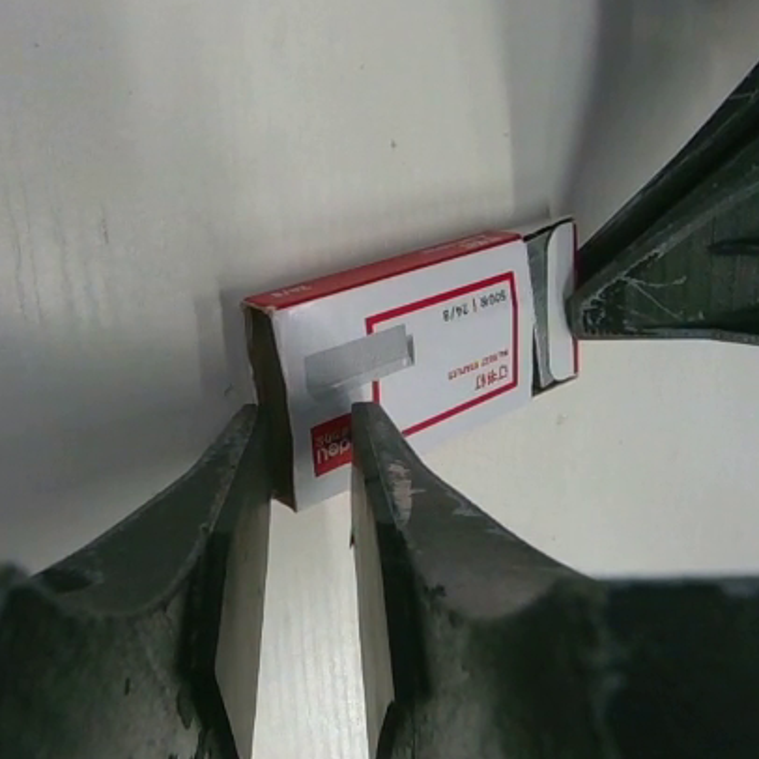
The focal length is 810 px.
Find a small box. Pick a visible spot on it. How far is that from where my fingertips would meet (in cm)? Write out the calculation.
Where the fingertips would meet: pixel (308, 418), depth ~ 14.9 cm
Small box: pixel (430, 333), depth ~ 16.1 cm
Ahead = object depth - fingertip depth = 16.1 - 14.9 = 1.2 cm
Right of the fingertips ~ 2.4 cm
Down from the fingertips ~ -1.5 cm
Total distance = sqrt(ahead**2 + right**2 + down**2) = sqrt(1.2**2 + 2.4**2 + (-1.5)**2) = 3.1 cm
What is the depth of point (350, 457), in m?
0.15
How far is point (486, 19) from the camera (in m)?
0.17
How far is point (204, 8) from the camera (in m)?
0.13
